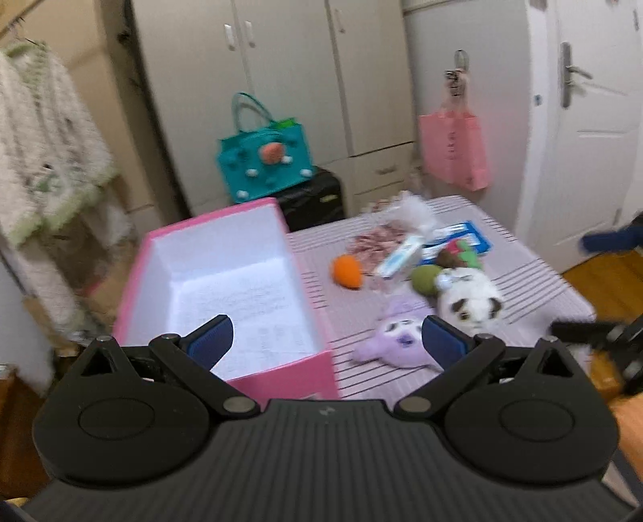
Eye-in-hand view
Operator: depth from camera for the spot at pixel (432, 121)
1: 1037 millimetres
2: 1744 millimetres
Robot: 1
Operator: The spot at pixel (469, 159) — depth?
1: 600 millimetres
2: 262 millimetres
3: 908 millimetres
4: 396 millimetres
Robot: 3
Operator: What is the depth value of the spot at pixel (447, 351)?
1: 56 millimetres
2: 109 millimetres
Robot: 2
Operator: Of the spot at pixel (458, 153) and the spot at pixel (247, 423), which one is farther from the camera?
1: the spot at pixel (247, 423)
2: the spot at pixel (458, 153)
Robot: 2
Operator: How much farther away does the spot at pixel (416, 99) sit than the spot at pixel (221, 46)?
1: 640 millimetres
2: 379 millimetres
Robot: 2
Operator: Next, the distance between the spot at pixel (247, 423) and the spot at pixel (221, 46).
1: 531 millimetres
2: 249 millimetres
3: 2408 millimetres
4: 1130 millimetres
Robot: 4
